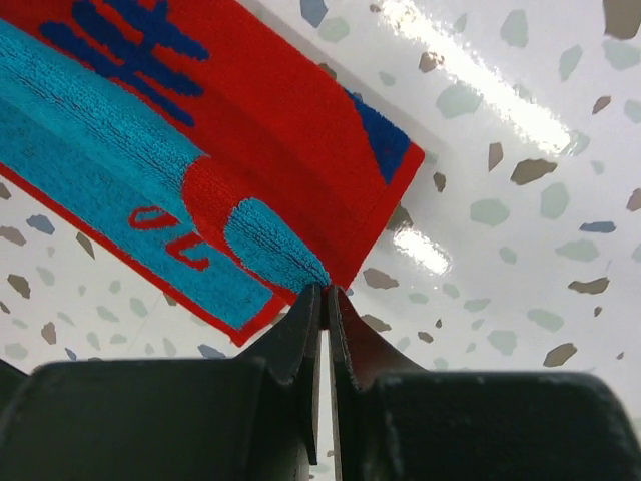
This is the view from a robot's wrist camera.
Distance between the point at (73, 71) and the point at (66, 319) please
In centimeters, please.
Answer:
It comes to 19.2 cm.
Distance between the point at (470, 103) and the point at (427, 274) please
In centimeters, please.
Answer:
It comes to 9.1 cm.
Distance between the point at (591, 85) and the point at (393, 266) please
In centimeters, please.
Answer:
It comes to 12.5 cm.
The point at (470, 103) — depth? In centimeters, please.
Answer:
18.3 cm.
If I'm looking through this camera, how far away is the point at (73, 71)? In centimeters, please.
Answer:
Roughly 15.3 cm from the viewpoint.
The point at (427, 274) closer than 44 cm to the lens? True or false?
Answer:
true
